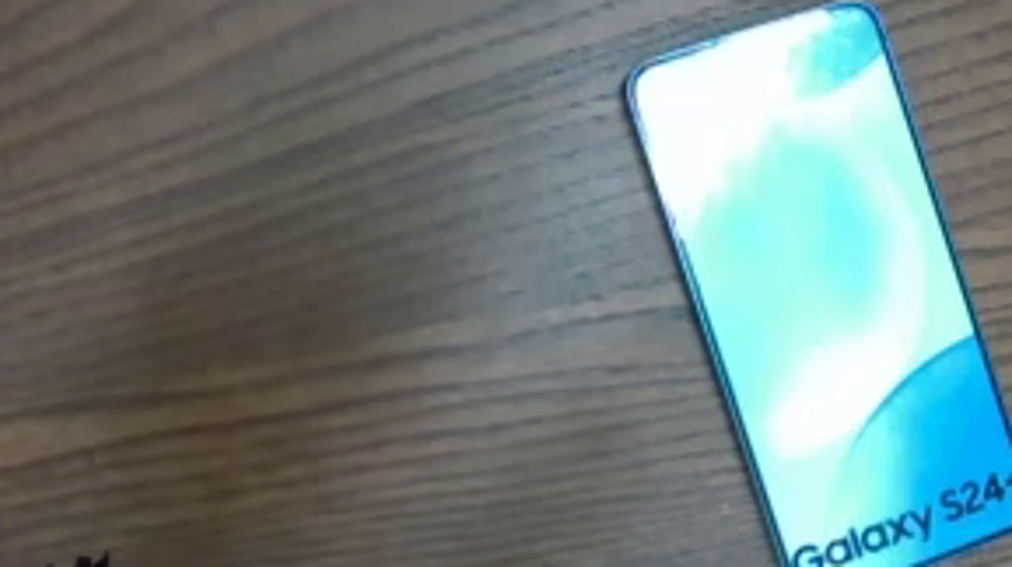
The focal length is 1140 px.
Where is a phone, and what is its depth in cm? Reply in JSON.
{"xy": [768, 110], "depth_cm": 31.5}
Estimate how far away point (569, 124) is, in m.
0.314
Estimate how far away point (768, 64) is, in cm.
31.5
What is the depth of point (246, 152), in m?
0.300
